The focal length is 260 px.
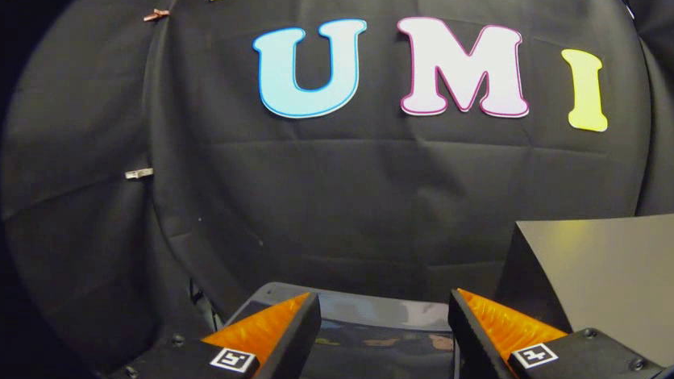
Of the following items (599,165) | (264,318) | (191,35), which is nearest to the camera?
(264,318)

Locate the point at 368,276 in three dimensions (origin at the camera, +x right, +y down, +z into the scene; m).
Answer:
(0.085, 0.302, 0.752)

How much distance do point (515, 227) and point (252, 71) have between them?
0.738 metres

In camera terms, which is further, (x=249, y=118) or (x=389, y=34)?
(x=249, y=118)

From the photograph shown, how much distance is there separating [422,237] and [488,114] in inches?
16.51

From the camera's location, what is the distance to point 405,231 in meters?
0.690

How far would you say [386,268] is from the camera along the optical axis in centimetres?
73.2

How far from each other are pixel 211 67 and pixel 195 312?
3.471 feet

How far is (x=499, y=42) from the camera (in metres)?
0.497

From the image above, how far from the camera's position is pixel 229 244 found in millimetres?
823

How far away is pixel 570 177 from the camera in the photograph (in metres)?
0.532

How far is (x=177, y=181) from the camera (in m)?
0.800

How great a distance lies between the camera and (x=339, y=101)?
2.063 ft

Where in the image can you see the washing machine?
(367,378)

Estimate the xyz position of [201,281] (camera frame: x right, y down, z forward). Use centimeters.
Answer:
(-53.5, 39.0, 85.7)

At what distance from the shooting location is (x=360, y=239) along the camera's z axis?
2.366 ft

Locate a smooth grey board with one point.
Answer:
(637, 281)

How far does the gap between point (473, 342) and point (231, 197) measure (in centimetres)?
77.7

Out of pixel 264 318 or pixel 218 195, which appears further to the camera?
pixel 218 195
